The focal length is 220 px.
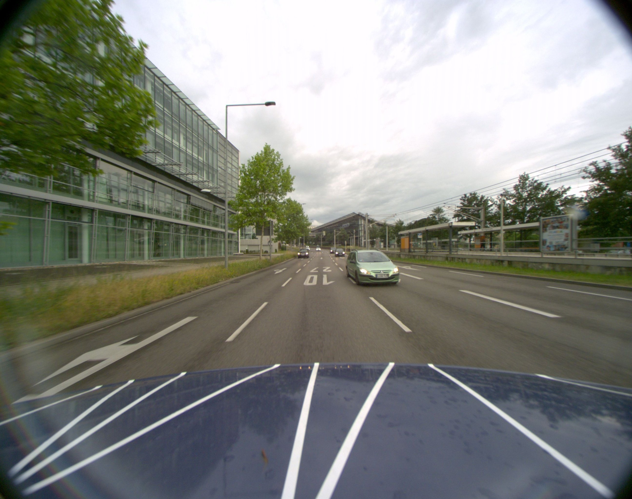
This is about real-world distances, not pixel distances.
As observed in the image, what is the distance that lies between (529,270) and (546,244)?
5.09 ft

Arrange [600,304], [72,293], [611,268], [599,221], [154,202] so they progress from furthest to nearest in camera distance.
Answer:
[599,221], [154,202], [611,268], [600,304], [72,293]

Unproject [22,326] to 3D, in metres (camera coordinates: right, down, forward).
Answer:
(-5.53, 1.39, 4.17)

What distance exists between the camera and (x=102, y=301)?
581 centimetres

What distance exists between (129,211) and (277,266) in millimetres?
13252

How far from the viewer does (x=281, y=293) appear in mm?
8782

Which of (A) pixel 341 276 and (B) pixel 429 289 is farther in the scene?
(A) pixel 341 276

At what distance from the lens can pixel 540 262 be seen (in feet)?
39.0

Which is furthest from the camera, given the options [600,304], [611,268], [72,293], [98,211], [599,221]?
[599,221]

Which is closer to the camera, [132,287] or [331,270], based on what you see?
[132,287]

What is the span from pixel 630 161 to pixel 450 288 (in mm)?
31122

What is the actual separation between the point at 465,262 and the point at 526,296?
10.9 m

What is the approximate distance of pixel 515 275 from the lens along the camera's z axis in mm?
11408

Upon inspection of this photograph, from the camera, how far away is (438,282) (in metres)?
10.5

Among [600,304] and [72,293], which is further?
[600,304]

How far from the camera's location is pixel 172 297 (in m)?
7.76

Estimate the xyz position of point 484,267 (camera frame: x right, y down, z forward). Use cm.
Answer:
(1118, 102, 1484)

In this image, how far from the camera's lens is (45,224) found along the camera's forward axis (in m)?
12.9

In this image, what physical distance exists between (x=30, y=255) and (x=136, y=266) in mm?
4912

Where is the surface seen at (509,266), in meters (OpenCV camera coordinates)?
(11.65, 0.87, 13.44)

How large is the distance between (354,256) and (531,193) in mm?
37774

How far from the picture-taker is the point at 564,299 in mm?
6714

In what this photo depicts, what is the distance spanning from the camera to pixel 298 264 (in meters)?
25.5
